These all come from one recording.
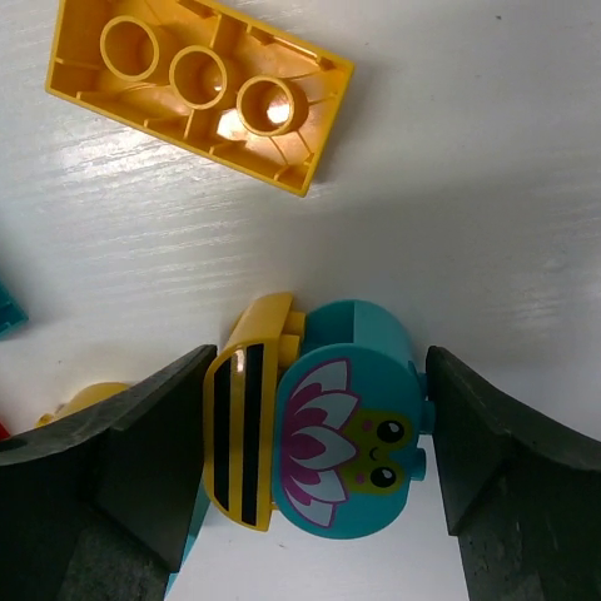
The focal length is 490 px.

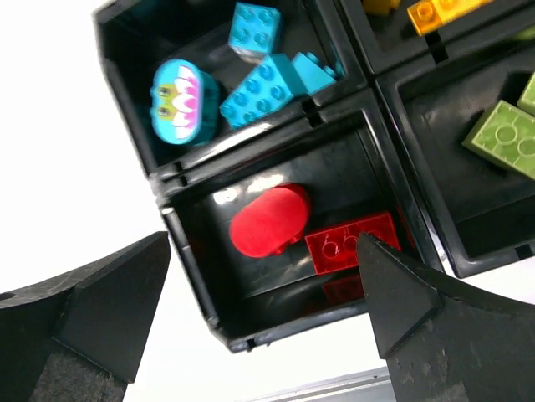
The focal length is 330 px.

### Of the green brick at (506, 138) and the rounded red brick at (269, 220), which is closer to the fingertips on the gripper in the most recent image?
The rounded red brick

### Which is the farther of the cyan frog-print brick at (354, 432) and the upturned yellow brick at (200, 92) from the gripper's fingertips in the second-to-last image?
The upturned yellow brick

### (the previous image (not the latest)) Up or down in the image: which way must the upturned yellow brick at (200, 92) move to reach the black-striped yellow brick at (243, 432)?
Down

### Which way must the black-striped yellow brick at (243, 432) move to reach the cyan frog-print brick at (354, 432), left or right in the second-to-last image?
Right

